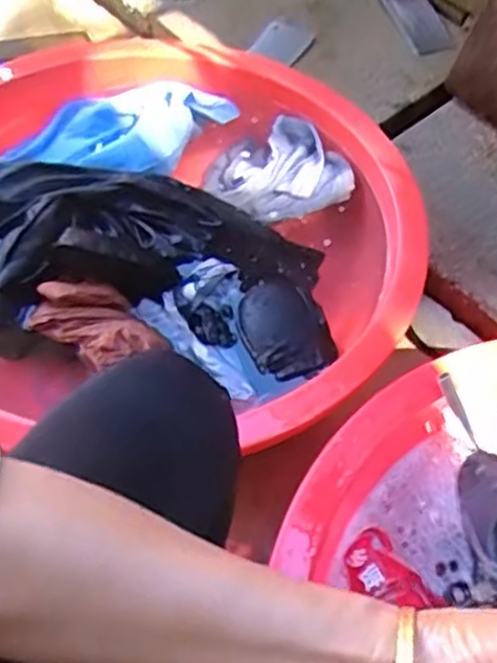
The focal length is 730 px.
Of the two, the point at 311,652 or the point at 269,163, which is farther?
the point at 269,163

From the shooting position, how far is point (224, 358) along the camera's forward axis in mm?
864

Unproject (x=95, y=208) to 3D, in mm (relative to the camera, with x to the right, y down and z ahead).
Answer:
(-196, -157, 974)

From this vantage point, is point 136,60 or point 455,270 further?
point 136,60

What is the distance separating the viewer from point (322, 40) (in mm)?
1296

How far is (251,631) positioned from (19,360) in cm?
71.2

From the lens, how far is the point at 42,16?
4.740 feet

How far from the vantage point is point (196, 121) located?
1.13 m

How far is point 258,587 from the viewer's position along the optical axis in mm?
285

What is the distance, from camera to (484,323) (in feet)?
3.33

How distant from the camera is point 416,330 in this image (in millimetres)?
1006

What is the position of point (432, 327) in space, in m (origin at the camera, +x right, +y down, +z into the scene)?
(0.259, -0.005, 1.012)

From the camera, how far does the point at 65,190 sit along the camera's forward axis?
0.99 metres

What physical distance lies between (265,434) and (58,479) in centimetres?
45.3

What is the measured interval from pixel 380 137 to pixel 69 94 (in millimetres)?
463

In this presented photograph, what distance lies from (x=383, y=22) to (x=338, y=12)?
8.4cm

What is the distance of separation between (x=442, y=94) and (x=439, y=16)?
0.677 feet

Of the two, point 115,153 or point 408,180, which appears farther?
point 115,153

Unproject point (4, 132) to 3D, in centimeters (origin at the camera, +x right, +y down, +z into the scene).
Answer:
(-34.7, -28.4, 109.6)

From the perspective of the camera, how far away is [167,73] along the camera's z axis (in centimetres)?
112.0

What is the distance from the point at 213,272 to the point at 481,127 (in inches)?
21.61

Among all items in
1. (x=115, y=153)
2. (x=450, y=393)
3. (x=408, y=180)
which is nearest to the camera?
(x=450, y=393)

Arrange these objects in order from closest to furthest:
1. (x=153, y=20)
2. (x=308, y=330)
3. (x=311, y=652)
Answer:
1. (x=311, y=652)
2. (x=308, y=330)
3. (x=153, y=20)
